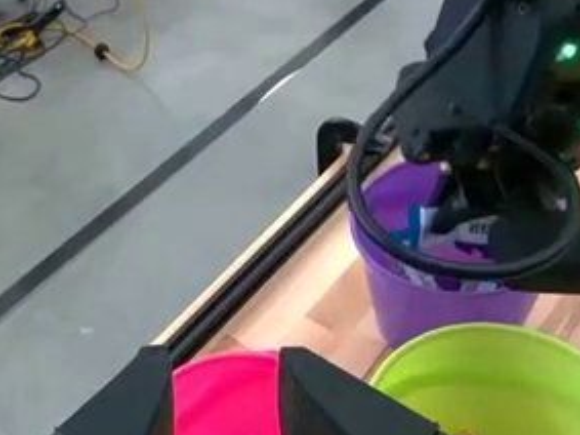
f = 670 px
<question>Which object lies further away from the lens, the surface at [66, 378] or the surface at [132, 105]?</question>
<answer>surface at [132, 105]</answer>
<question>Can you tell how far the surface at [126, 87] is from the camera? Use meters. Round it. Just the number.</question>
<answer>2.5</answer>
<question>camera-to-surface at [277, 23] minus camera-to-surface at [214, 159]? Use meters. Round it. Just the number.</question>
<answer>0.6</answer>
